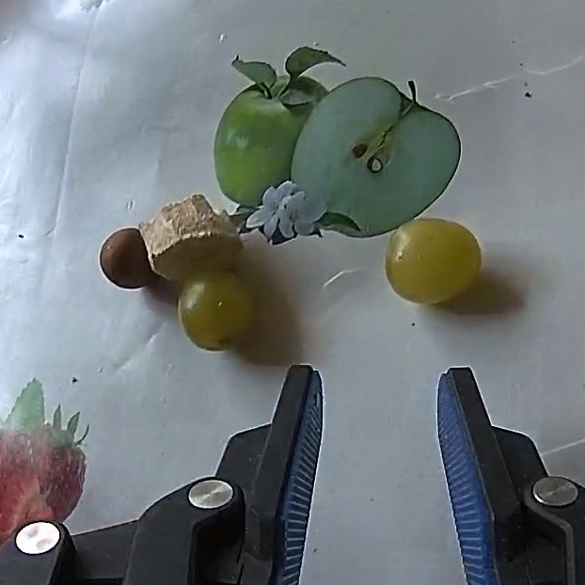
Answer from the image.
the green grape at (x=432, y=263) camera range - 15.7 cm
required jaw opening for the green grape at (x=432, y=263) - 2.6 cm
